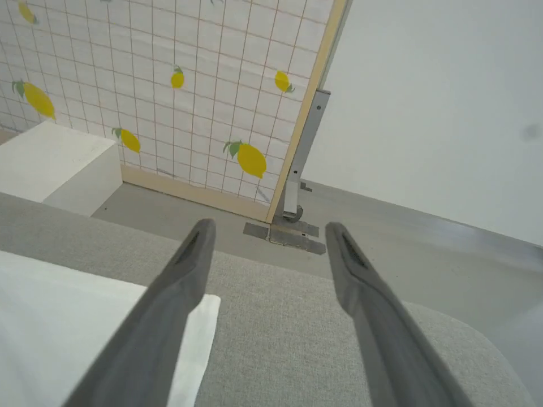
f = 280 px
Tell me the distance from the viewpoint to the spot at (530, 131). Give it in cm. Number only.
74.8

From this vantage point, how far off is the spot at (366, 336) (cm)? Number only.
7.8

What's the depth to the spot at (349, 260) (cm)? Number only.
9.5

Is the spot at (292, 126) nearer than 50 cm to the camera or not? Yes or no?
No

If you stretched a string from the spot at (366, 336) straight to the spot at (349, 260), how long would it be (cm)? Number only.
2.5

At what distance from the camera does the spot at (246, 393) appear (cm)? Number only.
19.2

